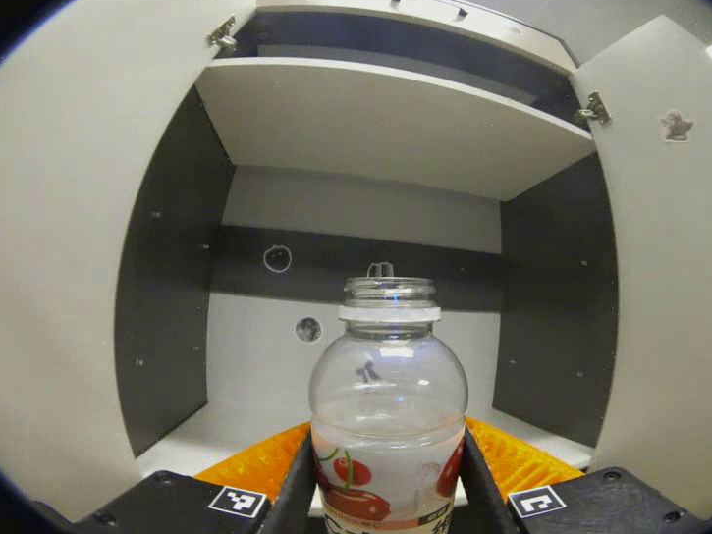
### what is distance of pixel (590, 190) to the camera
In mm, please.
Roughly 304 mm.

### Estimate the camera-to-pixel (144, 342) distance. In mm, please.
Roughly 245 mm.

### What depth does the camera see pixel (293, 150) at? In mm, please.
Roughly 430 mm.

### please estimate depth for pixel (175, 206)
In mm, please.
Roughly 293 mm.

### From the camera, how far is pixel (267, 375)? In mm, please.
Roughly 438 mm.

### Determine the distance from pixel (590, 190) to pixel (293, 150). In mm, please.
Roughly 415 mm.

